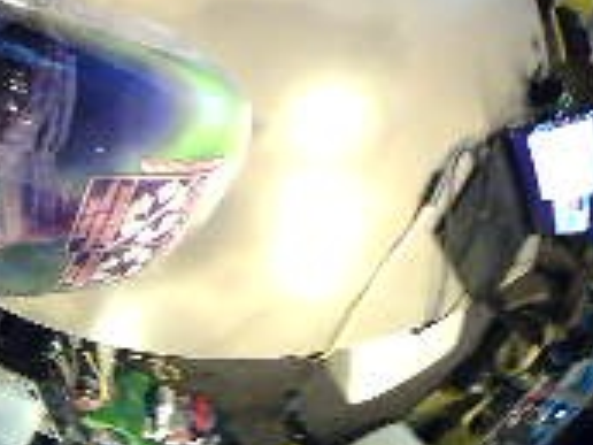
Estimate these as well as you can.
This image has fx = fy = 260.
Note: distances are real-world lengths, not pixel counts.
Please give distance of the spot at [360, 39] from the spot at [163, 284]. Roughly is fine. roughly 42 cm
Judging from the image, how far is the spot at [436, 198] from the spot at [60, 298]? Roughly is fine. roughly 56 cm
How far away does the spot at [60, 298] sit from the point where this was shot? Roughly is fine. roughly 28 cm
